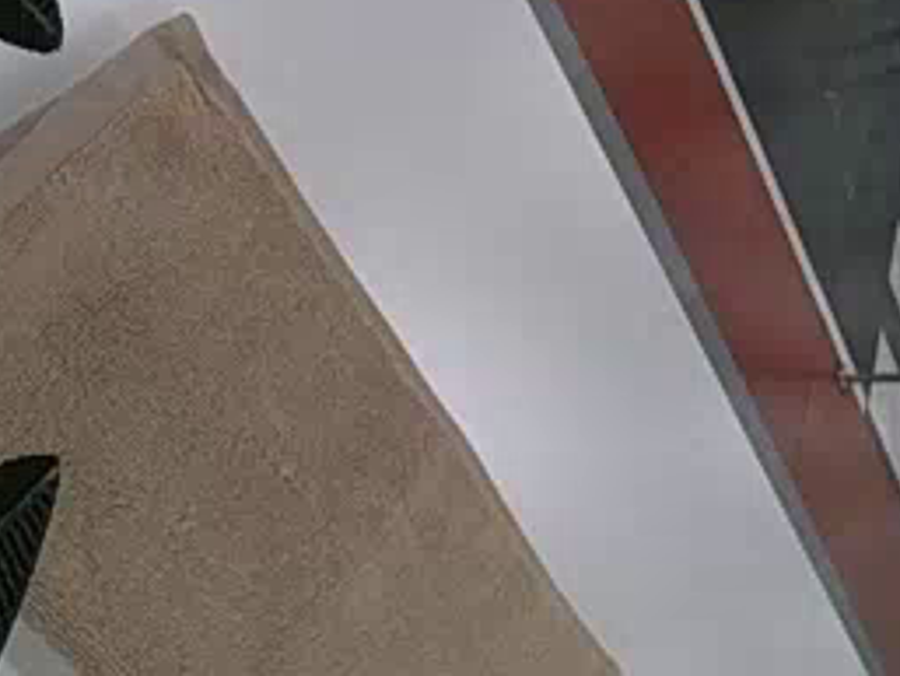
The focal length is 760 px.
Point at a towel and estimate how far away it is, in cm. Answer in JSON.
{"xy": [85, 302], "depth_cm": 24.7}
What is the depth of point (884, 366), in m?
3.475
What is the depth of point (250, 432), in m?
0.281
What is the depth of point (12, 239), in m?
0.232
